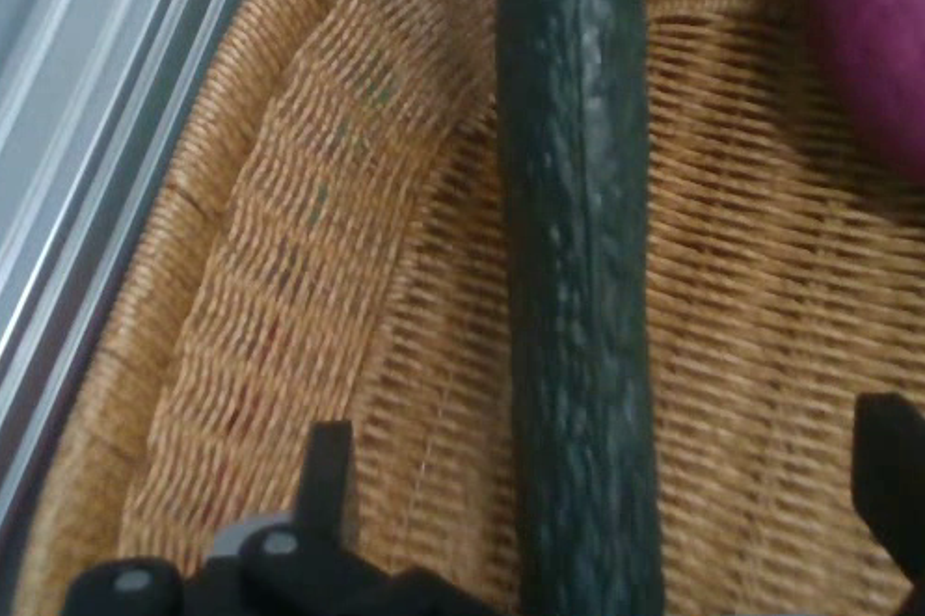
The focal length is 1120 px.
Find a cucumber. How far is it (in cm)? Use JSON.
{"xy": [577, 278], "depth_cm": 25.9}
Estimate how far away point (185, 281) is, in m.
0.30
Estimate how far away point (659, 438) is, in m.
0.30
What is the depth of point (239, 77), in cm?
30.8
